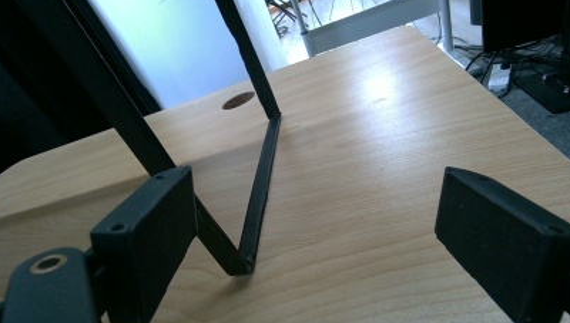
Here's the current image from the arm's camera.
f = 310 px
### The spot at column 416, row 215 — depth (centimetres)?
16.2

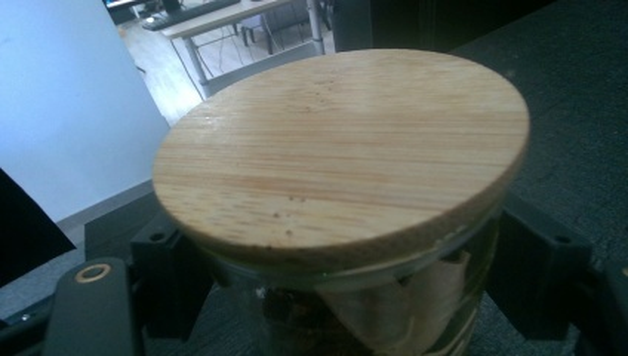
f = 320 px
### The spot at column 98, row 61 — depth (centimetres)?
132.8

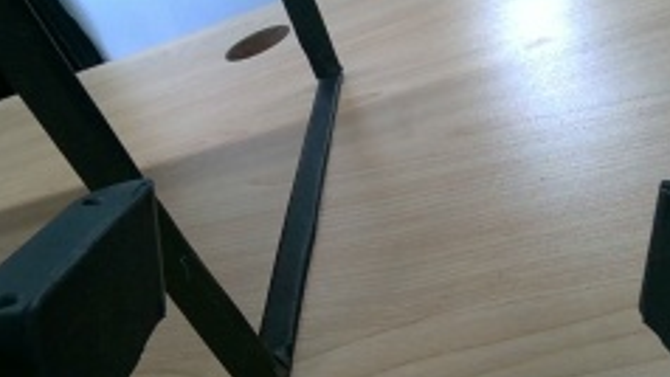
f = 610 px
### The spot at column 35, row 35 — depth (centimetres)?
11.4

